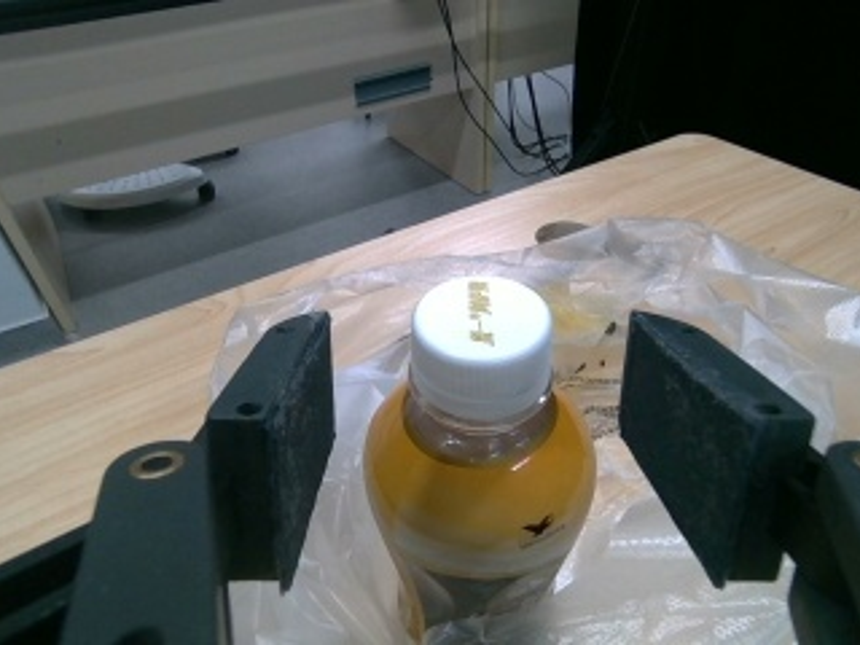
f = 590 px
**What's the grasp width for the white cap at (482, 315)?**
28 mm

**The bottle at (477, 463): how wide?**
54 mm

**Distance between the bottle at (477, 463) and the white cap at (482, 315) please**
33 mm

